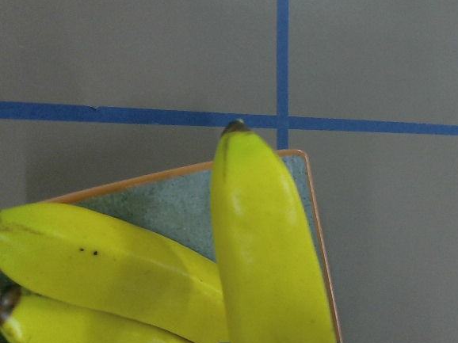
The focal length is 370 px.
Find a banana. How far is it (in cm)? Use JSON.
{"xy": [275, 296], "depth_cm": 11.3}
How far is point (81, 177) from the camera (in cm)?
22.6
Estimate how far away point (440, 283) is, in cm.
36.8
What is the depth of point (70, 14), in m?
0.222
